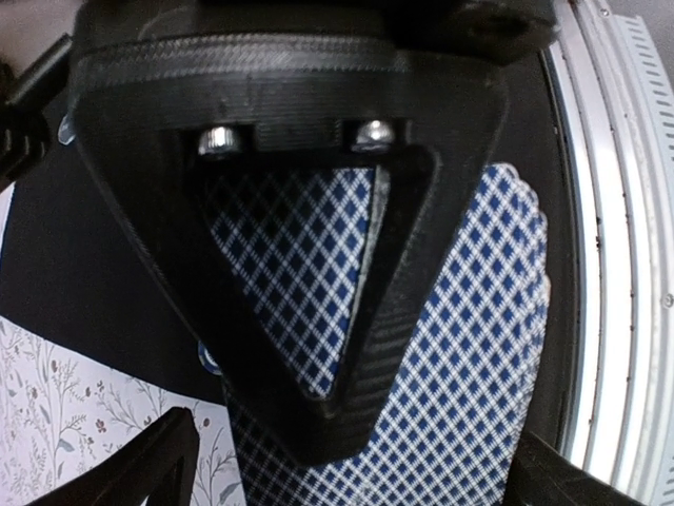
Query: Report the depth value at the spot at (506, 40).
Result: 40 mm.
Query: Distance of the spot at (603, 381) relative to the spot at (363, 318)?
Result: 244 mm.
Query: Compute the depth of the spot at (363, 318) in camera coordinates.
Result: 60 mm.
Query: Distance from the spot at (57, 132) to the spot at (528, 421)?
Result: 627 mm.
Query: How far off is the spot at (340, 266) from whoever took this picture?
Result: 62 mm.
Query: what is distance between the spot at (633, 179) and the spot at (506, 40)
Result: 271 mm.
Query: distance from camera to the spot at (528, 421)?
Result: 182 mm.
